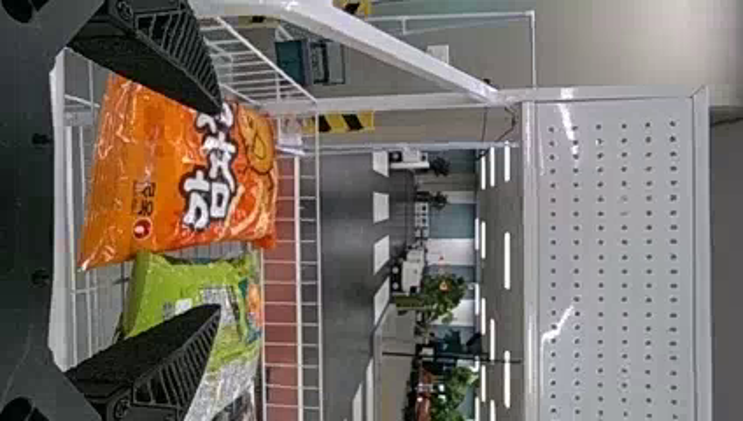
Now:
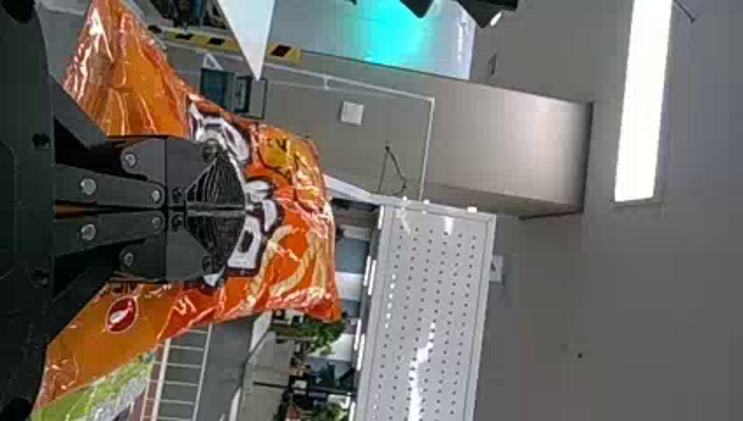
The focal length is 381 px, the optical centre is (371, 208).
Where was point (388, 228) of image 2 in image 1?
[531, 135]
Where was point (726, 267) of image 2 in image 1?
out of view
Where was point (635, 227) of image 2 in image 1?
out of view
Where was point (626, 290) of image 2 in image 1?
out of view
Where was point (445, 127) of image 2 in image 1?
[552, 46]
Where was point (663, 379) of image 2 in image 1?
out of view
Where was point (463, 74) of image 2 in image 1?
out of view
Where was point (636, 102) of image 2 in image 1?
out of view
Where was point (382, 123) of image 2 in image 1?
[474, 60]
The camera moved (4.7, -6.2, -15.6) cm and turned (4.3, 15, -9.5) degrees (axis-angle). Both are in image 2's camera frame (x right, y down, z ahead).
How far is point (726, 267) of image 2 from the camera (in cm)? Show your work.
In image 1: out of view, so can't triangulate
Depth ≈ 151.0 cm
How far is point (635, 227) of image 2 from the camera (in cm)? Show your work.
In image 1: out of view, so can't triangulate
Depth ≈ 196.0 cm
